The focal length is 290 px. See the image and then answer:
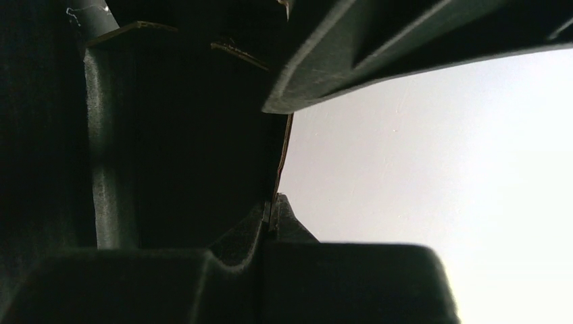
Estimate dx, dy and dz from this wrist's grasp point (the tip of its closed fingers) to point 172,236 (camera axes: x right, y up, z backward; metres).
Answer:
(-0.059, -0.024, -0.022)

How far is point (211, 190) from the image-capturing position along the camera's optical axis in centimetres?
15.7

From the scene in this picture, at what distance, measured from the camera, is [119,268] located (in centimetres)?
3.2

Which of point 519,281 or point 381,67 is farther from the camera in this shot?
point 519,281

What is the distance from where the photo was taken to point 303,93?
9.9 cm

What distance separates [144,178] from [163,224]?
2.9 cm

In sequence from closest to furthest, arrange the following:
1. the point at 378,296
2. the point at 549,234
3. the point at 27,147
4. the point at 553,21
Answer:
1. the point at 378,296
2. the point at 553,21
3. the point at 27,147
4. the point at 549,234

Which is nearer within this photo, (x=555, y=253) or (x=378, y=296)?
(x=378, y=296)

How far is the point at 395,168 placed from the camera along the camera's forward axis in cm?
63.5

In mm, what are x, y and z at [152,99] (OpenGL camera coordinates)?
(-68, 33, -147)

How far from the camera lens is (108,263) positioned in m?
0.033

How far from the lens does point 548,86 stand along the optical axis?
56.7 cm

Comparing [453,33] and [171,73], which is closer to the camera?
[453,33]

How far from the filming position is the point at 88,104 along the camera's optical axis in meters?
0.138

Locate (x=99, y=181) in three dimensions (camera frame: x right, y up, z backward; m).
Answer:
(-0.096, -0.008, -0.150)

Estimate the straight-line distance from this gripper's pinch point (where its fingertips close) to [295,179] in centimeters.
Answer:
50.6

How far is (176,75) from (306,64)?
0.083 meters

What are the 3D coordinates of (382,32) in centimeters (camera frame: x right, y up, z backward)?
(2.5, 3.5, -7.7)

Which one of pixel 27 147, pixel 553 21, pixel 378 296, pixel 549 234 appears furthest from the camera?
pixel 549 234

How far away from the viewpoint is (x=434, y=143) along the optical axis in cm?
61.6

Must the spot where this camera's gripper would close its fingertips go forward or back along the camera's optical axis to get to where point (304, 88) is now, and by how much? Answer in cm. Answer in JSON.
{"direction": "back", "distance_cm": 5.3}

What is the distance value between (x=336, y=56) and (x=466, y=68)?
2.048ft

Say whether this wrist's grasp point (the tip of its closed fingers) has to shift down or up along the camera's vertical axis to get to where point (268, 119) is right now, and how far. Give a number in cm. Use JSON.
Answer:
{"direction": "up", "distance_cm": 3.9}

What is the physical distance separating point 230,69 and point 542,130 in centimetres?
70.5

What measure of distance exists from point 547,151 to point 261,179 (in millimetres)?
704

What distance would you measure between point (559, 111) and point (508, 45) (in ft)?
2.268

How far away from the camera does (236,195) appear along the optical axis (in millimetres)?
155
